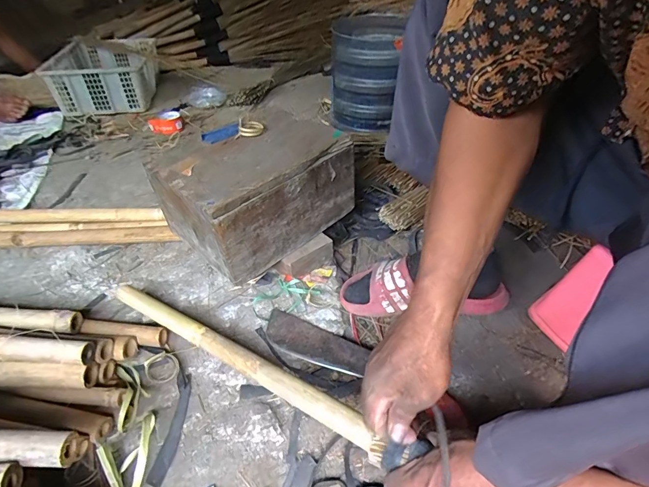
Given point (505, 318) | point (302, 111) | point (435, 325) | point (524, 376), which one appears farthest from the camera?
point (302, 111)

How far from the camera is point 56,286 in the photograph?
65.9 centimetres

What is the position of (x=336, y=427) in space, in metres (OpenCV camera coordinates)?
(0.014, 0.218, 0.437)

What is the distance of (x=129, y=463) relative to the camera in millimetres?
469

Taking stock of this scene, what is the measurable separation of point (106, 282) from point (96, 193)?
0.333 meters

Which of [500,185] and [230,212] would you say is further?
[230,212]

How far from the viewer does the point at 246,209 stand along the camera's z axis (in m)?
0.553

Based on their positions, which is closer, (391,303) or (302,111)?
(391,303)

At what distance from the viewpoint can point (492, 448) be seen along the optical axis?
0.838ft

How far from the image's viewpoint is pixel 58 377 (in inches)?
18.33

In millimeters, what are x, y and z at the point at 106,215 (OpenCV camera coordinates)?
(-467, -59, 782)

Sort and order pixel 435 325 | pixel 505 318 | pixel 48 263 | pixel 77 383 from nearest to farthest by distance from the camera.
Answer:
1. pixel 435 325
2. pixel 77 383
3. pixel 505 318
4. pixel 48 263

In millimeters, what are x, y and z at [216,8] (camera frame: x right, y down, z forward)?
(-541, -1171, 1855)

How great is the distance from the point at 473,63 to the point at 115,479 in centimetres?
59.7

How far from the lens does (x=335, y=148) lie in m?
0.643

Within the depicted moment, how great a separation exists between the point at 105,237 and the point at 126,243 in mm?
40

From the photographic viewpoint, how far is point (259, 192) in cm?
55.8

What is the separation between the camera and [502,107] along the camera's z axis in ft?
1.048

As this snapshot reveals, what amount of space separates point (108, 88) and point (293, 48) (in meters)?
0.911

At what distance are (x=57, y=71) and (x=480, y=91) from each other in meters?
1.275

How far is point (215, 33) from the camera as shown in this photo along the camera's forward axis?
1.802 m

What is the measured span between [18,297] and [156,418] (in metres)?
0.373

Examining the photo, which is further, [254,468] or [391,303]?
[391,303]
